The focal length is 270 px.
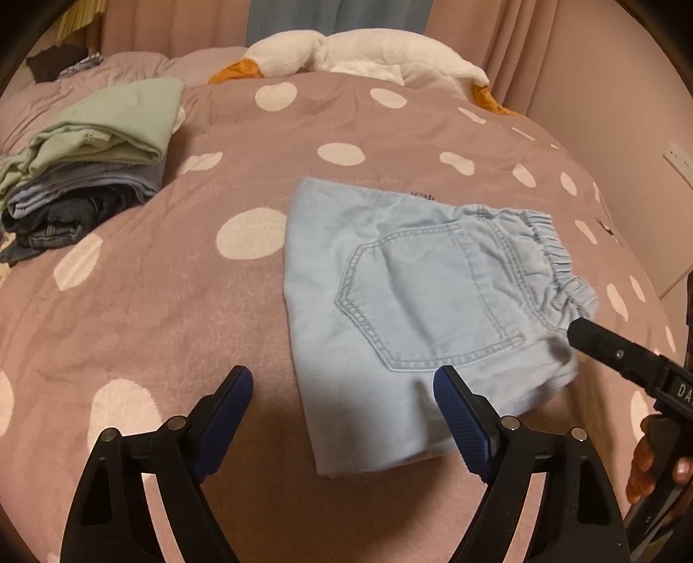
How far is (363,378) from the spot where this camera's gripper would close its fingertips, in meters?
0.01

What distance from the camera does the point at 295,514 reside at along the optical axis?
0.339ft

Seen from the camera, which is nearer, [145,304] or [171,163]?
[145,304]

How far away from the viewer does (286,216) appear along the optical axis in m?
0.24

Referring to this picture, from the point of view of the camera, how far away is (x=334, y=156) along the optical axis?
324 millimetres

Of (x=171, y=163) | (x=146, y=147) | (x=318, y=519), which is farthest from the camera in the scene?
(x=171, y=163)

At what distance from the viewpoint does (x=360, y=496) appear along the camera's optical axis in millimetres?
114

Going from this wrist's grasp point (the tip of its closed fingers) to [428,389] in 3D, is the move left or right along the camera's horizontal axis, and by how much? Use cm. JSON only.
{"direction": "right", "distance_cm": 4.5}

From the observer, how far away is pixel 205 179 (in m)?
0.26

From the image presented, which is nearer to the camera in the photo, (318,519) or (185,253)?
(318,519)

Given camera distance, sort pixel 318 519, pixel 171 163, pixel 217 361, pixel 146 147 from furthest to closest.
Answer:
pixel 171 163
pixel 146 147
pixel 217 361
pixel 318 519

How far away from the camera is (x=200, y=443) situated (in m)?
0.06

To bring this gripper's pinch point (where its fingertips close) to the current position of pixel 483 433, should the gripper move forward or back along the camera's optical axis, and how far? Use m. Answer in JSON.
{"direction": "back", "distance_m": 0.064}

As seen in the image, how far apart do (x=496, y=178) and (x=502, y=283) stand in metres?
0.33

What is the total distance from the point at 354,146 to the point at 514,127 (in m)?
0.48

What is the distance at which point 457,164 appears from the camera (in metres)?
0.37

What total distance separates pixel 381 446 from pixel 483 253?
0.16 m

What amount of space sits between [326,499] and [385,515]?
0.03 metres

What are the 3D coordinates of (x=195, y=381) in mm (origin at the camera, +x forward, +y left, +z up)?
(138, 91, -52)

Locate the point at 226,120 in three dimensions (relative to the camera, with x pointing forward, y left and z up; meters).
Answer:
(0.328, 0.189, 0.281)

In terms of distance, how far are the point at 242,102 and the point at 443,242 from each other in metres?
0.39

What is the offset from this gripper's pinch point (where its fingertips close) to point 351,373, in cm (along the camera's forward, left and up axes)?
(0.6, -0.4, -0.6)

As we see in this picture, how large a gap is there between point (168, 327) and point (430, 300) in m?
0.18

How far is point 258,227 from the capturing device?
224 millimetres

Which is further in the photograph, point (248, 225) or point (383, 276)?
point (248, 225)

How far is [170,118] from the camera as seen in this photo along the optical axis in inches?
7.95

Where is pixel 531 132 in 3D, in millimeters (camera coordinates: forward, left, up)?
(496, -510, 450)
